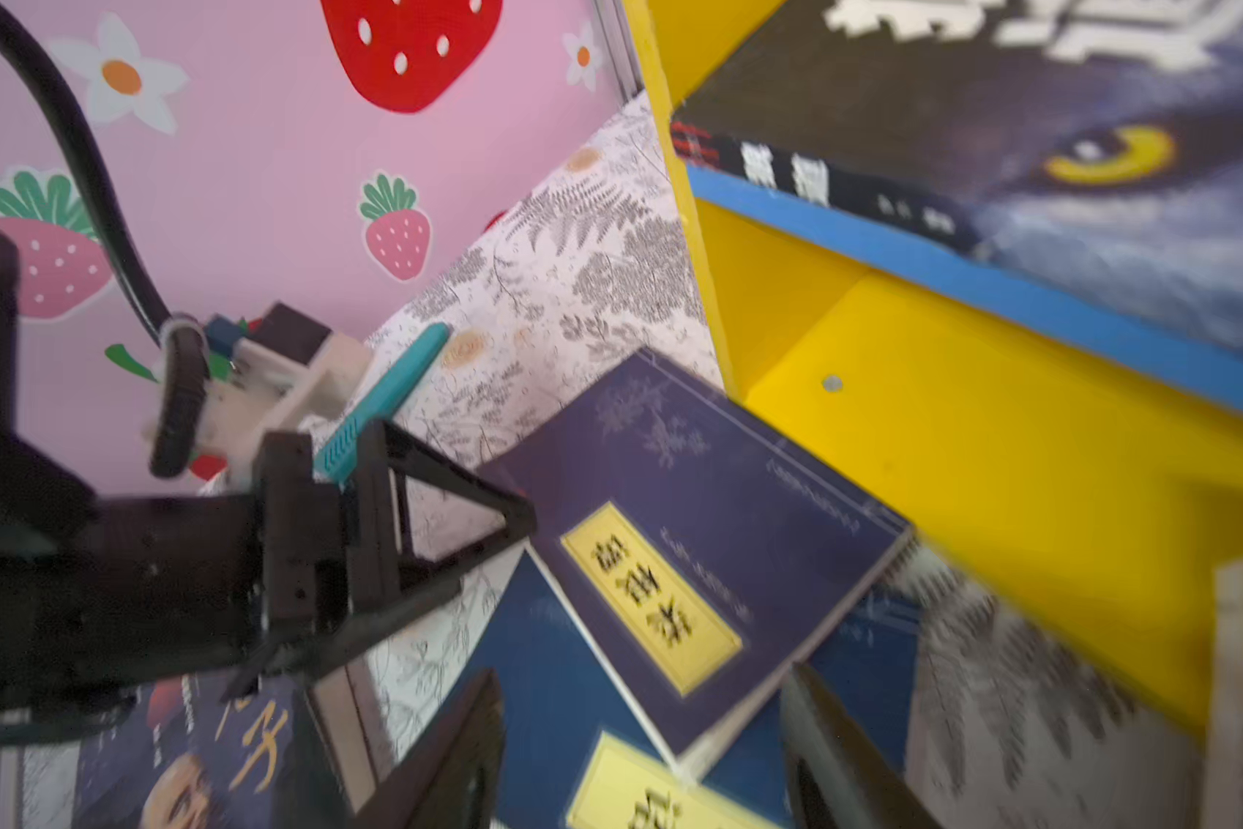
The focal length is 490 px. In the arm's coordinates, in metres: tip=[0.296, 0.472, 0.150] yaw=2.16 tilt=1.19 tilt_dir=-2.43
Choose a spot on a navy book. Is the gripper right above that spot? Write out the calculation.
Navy book: pixel (206, 781)
Going straight down, the gripper lands at: (730, 775)
Offset right in the image ~ -0.255 m
Offset up in the image ~ 0.008 m
Image right, in the arm's axes = (cos(yaw), sin(yaw)) = (cos(2.16), sin(2.16)) = (-0.556, 0.831)
Image up, in the arm's axes = (-sin(yaw), cos(yaw)) = (-0.831, -0.556)
Move = offset right * image right + offset up * image up = -0.255 * (-0.556, 0.831) + 0.008 * (-0.831, -0.556) = (0.135, -0.216) m
Goal = tip + move = (0.296, 0.472) + (0.135, -0.216) = (0.431, 0.256) m
Distance to move = sqrt(0.135**2 + (-0.216)**2) = 0.255 m
Lined up (within 0.02 m)? 0.255 >= 0.02, so no
